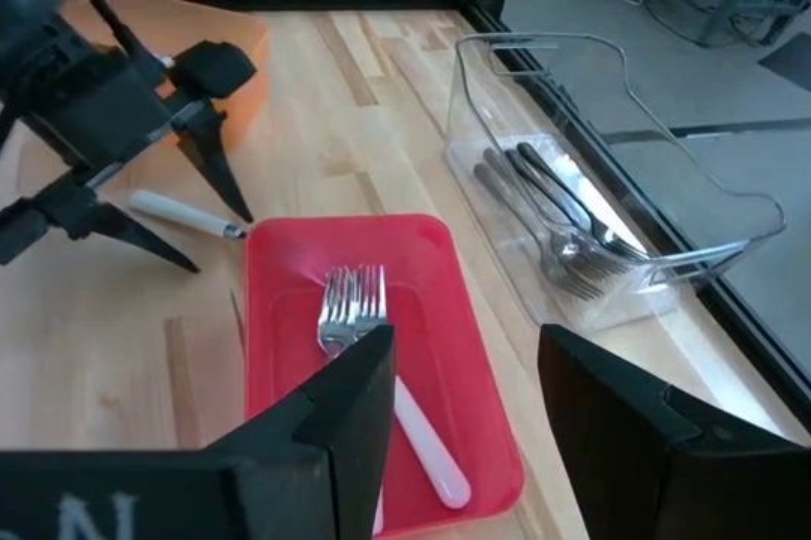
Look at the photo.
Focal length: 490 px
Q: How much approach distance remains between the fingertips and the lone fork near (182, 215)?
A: 254 millimeters
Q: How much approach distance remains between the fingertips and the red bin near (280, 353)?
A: 178 millimeters
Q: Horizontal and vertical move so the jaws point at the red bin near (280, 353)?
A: left: 109 millimeters, down: 109 millimeters
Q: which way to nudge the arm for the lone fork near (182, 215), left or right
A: left
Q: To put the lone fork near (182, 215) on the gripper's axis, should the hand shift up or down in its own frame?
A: down
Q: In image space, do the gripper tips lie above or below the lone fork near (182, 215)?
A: below
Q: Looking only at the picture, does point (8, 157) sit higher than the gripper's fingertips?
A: yes
